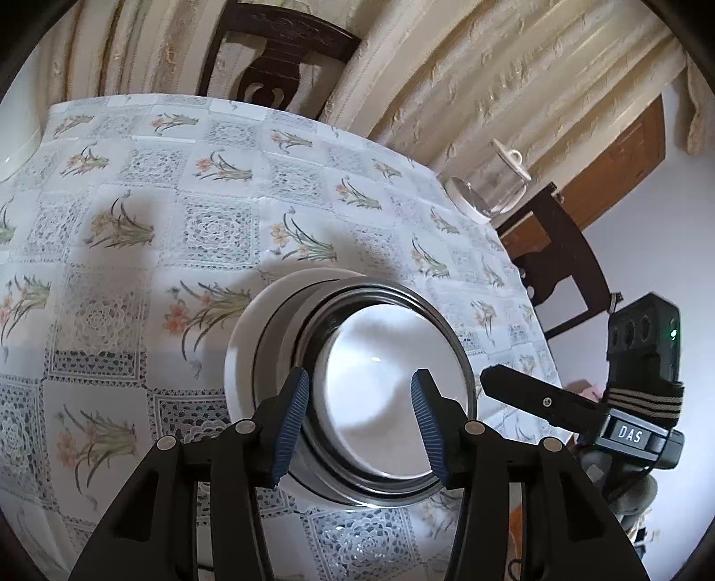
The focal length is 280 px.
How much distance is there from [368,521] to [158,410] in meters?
0.191

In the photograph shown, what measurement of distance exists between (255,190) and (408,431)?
0.301 m

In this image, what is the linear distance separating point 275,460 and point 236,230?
0.245 meters

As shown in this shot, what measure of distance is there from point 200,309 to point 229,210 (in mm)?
122

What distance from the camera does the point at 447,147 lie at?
786 mm

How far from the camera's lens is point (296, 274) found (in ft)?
0.720

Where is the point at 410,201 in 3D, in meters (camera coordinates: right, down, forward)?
(0.097, -0.188, 0.479)

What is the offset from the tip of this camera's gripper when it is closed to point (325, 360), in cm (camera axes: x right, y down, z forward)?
(-1.7, -0.4, 1.4)

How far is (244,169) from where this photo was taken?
30.3 centimetres

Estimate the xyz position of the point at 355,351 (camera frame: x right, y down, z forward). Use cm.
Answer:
(-0.2, 2.8, 15.9)

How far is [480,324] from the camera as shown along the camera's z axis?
402 millimetres

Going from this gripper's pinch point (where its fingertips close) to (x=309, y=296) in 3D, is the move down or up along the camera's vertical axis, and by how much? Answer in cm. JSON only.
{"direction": "up", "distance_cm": 3.9}

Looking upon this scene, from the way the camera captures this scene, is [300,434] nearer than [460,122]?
Yes

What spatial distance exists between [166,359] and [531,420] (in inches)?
19.91

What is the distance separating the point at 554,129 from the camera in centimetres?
71.1

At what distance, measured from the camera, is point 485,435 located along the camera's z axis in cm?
7.1

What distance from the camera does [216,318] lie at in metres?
0.206

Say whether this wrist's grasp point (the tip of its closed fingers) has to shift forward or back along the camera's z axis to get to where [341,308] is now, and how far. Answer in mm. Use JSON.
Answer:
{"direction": "forward", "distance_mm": 44}

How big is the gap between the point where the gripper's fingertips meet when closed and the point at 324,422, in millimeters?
32

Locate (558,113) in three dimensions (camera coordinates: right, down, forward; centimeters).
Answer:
(76.8, -72.6, 64.8)

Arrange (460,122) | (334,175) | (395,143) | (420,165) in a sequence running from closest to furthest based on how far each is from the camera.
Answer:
1. (334,175)
2. (420,165)
3. (460,122)
4. (395,143)

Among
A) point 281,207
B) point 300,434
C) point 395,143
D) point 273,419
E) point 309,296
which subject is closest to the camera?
point 273,419

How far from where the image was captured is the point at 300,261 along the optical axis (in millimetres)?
281

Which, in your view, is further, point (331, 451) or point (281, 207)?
point (281, 207)

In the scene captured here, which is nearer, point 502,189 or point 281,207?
point 281,207

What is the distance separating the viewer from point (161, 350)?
169mm

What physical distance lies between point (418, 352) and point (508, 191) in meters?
0.624
